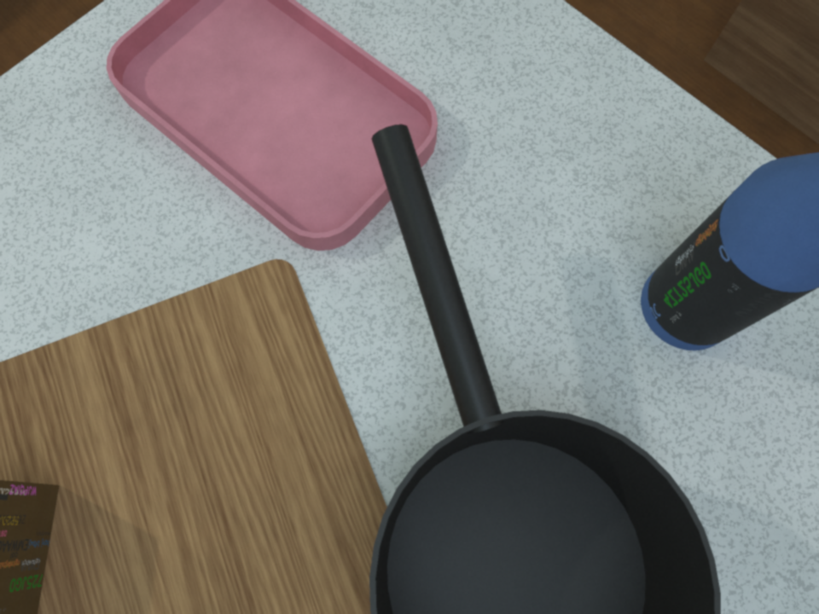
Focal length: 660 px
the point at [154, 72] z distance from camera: 51.9 centimetres
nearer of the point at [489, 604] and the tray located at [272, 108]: The point at [489, 604]
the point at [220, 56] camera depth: 52.4 centimetres
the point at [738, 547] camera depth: 41.6 centimetres
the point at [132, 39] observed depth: 51.1 centimetres
